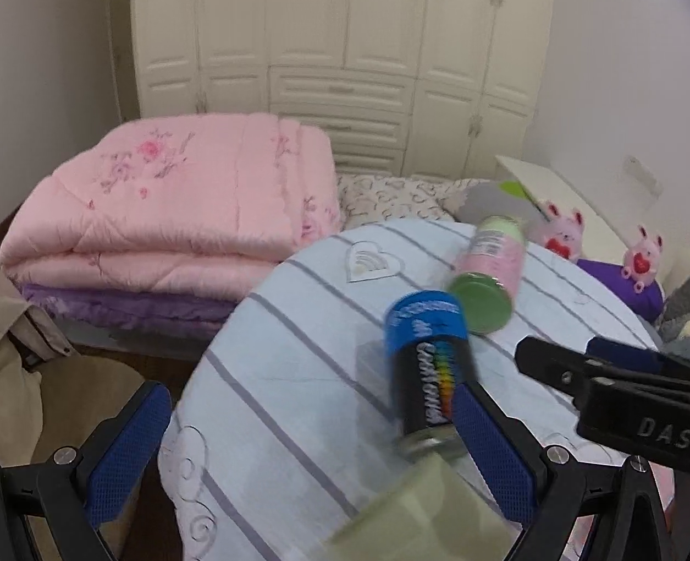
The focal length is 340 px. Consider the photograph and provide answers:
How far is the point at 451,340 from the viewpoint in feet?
0.71

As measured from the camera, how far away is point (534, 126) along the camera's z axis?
1716mm

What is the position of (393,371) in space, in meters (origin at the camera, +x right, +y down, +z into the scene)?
(0.033, 0.061, 0.222)

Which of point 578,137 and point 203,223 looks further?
point 578,137

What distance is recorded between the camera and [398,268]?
35.6 centimetres

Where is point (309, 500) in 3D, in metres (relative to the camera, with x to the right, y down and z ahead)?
(-0.019, 0.136, 0.178)

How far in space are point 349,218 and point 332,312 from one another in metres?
0.96

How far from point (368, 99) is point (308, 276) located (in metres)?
1.68

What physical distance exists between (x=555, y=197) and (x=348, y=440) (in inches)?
58.21

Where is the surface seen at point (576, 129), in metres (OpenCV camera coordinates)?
(1.230, -0.777, 1.334)

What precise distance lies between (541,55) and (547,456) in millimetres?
2255

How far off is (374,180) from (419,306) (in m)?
1.36

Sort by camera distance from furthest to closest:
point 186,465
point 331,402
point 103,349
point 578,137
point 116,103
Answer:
1. point 116,103
2. point 578,137
3. point 103,349
4. point 331,402
5. point 186,465

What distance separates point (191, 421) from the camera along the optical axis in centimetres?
21.2

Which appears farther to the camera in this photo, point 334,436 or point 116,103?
point 116,103

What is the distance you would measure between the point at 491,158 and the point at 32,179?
3203 millimetres

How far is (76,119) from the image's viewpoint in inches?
76.92

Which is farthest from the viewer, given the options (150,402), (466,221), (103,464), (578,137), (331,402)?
(578,137)

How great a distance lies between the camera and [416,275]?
1.154ft

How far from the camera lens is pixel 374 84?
161.8cm

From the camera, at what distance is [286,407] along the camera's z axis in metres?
0.23

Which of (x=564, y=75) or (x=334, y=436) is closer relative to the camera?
(x=334, y=436)

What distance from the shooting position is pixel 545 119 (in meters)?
1.59
